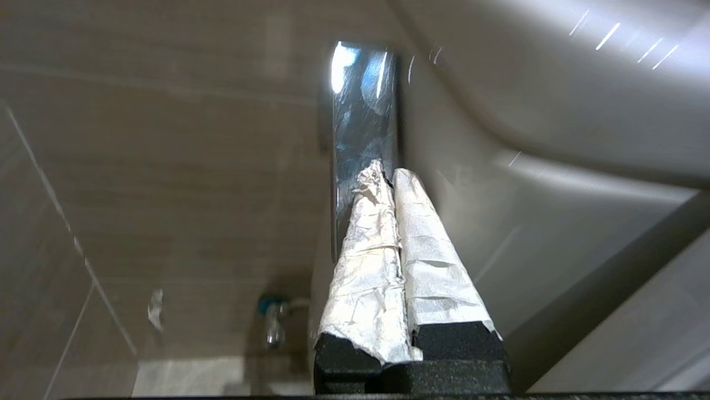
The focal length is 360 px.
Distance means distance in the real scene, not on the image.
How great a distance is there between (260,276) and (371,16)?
0.399m

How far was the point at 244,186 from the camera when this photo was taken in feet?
1.374

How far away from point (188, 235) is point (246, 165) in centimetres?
13.9

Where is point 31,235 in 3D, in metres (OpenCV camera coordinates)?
(-0.350, 0.032, 0.378)

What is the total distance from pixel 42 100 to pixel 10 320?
22.5cm

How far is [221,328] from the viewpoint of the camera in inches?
25.19

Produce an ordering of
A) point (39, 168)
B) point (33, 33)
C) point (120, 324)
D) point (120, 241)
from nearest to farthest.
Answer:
point (33, 33) < point (39, 168) < point (120, 241) < point (120, 324)

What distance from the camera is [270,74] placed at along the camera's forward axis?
329mm

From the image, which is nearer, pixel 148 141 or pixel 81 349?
pixel 148 141

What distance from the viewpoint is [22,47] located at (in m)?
0.270

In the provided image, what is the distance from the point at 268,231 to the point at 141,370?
17.53 inches

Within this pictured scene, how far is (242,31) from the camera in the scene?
0.295 m

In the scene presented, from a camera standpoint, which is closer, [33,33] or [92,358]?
[33,33]

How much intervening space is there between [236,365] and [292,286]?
0.275 m

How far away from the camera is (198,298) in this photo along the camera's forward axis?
1.843 ft

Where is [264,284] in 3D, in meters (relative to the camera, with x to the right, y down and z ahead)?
(-0.144, 0.124, 0.565)

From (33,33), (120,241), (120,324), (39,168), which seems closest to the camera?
(33,33)

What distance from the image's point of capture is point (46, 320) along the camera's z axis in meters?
0.415

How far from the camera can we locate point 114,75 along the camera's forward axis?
29.9 cm

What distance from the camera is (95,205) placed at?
1.294ft

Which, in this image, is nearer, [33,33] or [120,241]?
[33,33]

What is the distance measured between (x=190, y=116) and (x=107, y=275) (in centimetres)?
29.4

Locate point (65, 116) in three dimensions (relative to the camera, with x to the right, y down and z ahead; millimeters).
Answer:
(-261, -81, 315)
